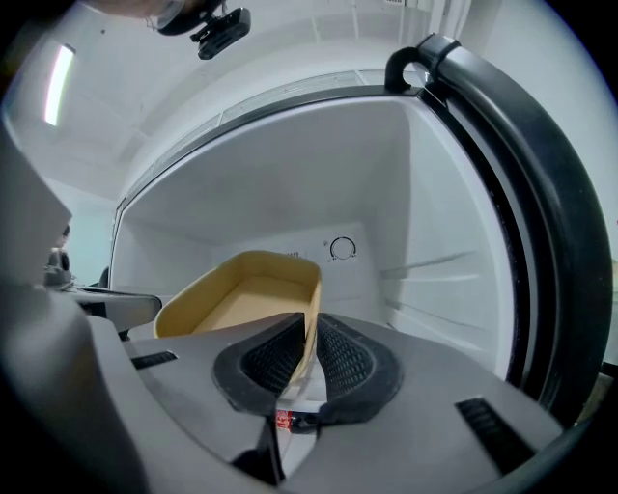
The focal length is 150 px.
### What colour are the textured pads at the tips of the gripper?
The textured pads are black.

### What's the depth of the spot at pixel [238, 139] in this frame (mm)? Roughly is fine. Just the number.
90

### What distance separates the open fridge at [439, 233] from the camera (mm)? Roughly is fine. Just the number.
78

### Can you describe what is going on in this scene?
A two-fingered gripper is holding the edge of a yellowish tray or box. Behind it is the open, white interior of what looks like a fridge or freezer, with a thick dark edge on the right. The room around it is pale, with a bright light on the ceiling.

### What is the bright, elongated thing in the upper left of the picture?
It is a ceiling light.

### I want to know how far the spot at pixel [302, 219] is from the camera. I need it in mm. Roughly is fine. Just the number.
234

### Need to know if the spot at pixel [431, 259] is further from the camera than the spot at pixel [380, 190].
No.

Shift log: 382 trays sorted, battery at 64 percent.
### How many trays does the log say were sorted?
382 trays

